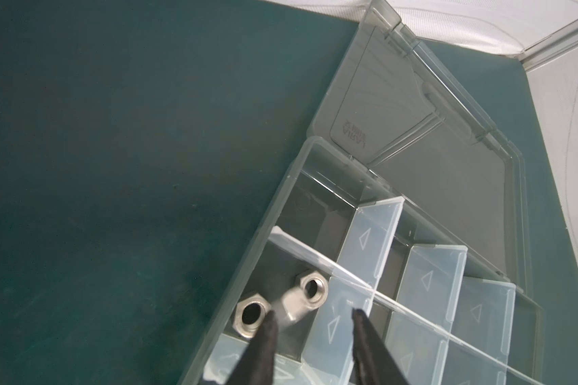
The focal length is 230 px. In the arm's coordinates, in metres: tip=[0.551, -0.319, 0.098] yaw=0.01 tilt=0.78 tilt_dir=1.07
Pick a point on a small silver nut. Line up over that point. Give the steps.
Small silver nut: pixel (253, 307)
Where the gripper would land: (265, 294)
Error right in the picture ≈ -0.009 m
Error up in the picture ≈ -0.007 m
Picture right, in the arm's axes = (cos(yaw), sin(yaw)) = (cos(0.01), sin(0.01)) = (1.000, 0.010)
Picture up, in the arm's axes = (-sin(yaw), cos(yaw)) = (-0.010, 1.000)
Move = error right × picture right + error up × picture up = -0.009 × (1.000, 0.010) + (-0.007) × (-0.010, 1.000) = (-0.009, -0.007) m
Target = tip + move = (0.551, -0.319) + (-0.009, -0.007) = (0.542, -0.326) m
Distance to move = √((-0.009)² + (-0.007)²) = 0.011 m
Lined up before moving (within 0.02 m)? 0.011 < 0.02, so yes
